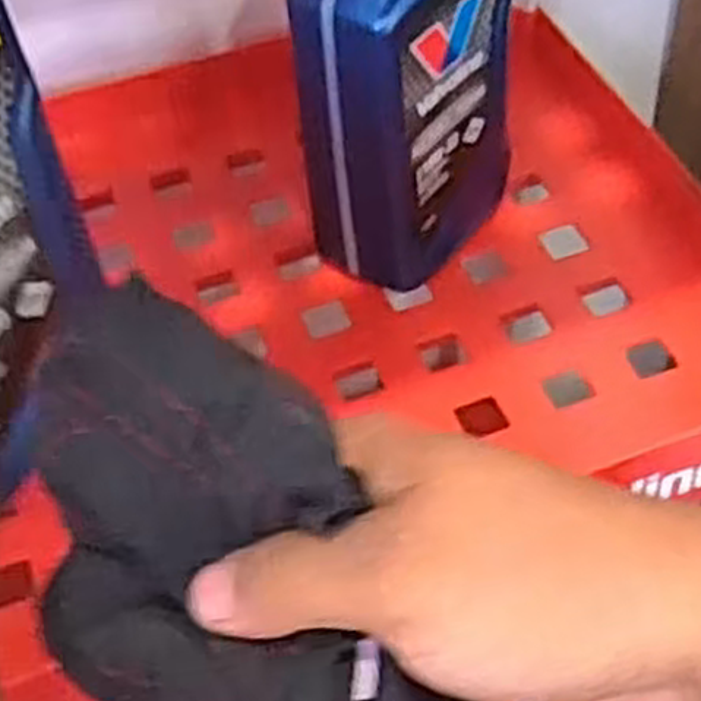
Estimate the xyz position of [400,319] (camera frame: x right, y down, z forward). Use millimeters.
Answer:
(25, -15, 567)

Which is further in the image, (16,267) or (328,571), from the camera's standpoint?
(16,267)

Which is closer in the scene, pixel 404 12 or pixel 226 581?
pixel 226 581

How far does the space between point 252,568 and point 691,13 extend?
612 mm

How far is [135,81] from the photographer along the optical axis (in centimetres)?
65.4

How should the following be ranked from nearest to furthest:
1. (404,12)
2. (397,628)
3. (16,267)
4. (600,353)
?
(397,628) < (16,267) < (404,12) < (600,353)

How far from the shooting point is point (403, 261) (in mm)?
556

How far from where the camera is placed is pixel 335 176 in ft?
1.749

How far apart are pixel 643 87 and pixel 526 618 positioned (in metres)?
0.671

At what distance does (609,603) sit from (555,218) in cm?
38.8

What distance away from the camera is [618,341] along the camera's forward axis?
543 millimetres

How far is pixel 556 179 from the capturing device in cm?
62.6

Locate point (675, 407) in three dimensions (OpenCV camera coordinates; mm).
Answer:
(146, 26, 508)

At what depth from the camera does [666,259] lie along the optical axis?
577 millimetres

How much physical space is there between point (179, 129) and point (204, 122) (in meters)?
0.015

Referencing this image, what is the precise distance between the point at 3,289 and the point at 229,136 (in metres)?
0.302

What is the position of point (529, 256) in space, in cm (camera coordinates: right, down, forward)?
(9.3, -4.8, 59.0)

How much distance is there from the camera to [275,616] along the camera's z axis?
0.271 metres

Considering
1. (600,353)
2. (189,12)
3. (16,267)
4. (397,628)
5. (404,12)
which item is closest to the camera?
(397,628)

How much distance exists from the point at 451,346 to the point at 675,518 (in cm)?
30.6

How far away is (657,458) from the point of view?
49.3cm

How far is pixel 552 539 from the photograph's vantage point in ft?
0.811

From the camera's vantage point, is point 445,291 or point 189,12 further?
point 189,12
